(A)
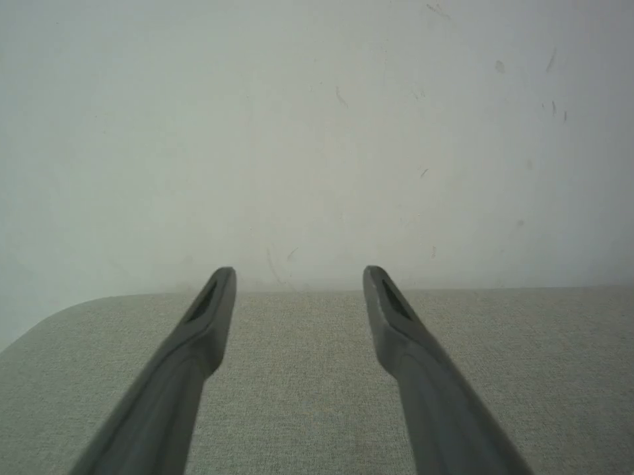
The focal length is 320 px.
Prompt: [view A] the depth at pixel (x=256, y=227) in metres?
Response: approx. 0.514 m

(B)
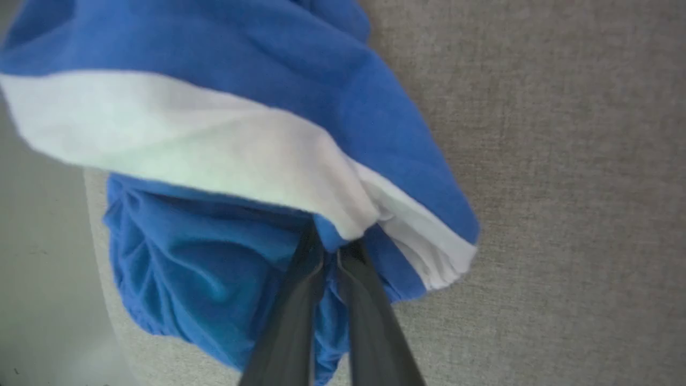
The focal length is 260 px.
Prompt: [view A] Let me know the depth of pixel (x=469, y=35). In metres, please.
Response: approx. 0.396 m

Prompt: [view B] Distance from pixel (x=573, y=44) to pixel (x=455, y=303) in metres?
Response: approx. 0.118 m

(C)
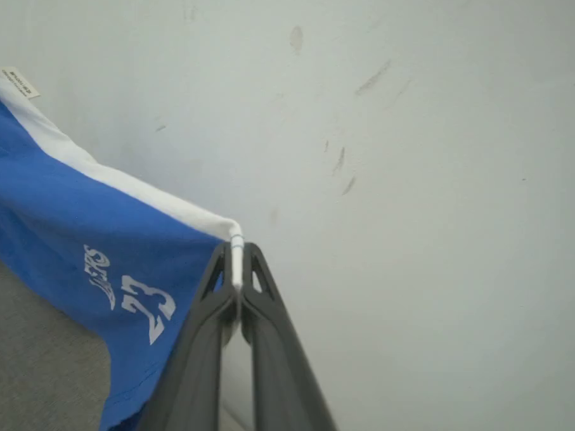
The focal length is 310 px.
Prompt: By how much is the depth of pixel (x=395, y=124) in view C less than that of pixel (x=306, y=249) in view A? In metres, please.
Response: 0.293 m

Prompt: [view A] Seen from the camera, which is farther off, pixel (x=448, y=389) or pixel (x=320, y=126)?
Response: pixel (x=320, y=126)

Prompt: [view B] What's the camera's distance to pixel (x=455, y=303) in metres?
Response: approx. 0.122 m

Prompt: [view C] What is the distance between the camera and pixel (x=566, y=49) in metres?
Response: approx. 0.190 m

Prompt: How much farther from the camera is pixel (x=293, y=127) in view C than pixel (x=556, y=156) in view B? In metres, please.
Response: 0.156 m

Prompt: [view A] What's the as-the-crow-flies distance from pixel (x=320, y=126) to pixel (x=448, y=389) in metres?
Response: approx. 0.427 m

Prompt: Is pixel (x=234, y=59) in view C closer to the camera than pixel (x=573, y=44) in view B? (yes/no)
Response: no

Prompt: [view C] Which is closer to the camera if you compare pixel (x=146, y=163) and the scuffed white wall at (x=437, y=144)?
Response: the scuffed white wall at (x=437, y=144)

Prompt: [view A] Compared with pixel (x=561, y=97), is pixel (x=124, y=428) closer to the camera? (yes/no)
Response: yes

